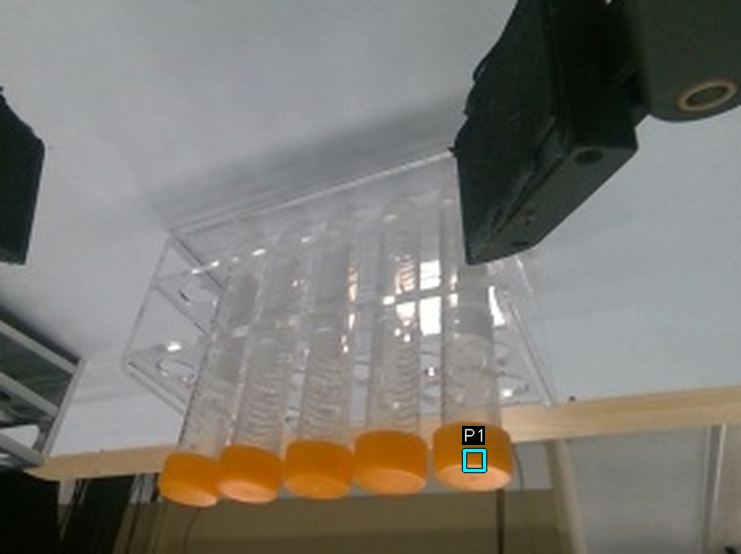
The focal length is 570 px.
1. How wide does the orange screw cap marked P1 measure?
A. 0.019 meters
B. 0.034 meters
A
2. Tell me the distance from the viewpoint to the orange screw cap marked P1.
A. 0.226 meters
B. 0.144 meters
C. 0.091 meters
B
